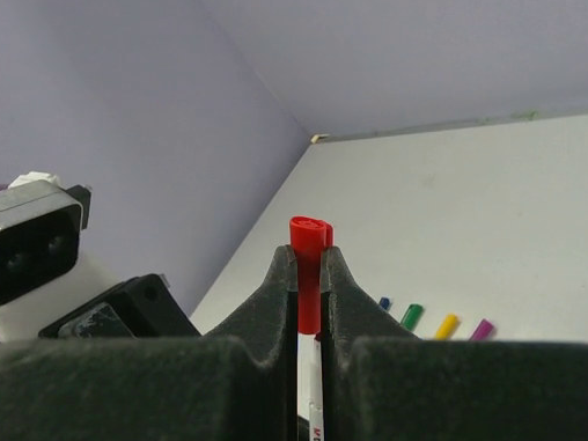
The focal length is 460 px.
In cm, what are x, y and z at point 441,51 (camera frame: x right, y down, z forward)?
(22.5, -25.8, 67.4)

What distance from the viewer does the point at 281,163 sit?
1.028m

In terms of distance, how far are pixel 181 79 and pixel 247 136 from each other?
0.580 feet

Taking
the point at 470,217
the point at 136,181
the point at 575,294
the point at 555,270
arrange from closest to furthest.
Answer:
the point at 575,294, the point at 555,270, the point at 470,217, the point at 136,181

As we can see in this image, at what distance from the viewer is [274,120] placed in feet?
3.305

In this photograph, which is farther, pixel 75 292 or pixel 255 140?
pixel 255 140

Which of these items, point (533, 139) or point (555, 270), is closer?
point (555, 270)

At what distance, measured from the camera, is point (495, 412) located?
0.102 feet

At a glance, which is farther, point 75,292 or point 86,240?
point 86,240

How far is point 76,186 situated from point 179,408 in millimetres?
205

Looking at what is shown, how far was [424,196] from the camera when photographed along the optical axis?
0.679 meters

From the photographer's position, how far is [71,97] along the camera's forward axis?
0.751 m

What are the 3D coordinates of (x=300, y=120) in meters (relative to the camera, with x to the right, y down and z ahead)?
(0.015, -0.227, 1.033)

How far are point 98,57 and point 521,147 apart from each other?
690 mm

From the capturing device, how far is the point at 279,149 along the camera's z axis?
1.020 m

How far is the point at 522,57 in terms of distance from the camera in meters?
0.608

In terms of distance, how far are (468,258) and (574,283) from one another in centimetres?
12.7

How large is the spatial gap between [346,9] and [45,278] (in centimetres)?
64.6

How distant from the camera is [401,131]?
86.3cm

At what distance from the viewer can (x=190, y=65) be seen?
2.866 feet

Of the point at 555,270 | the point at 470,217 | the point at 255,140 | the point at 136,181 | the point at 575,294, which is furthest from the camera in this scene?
the point at 255,140

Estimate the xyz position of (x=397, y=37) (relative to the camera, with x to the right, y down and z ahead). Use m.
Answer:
(0.163, -0.288, 0.698)

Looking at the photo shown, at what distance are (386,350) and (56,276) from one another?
0.696 feet
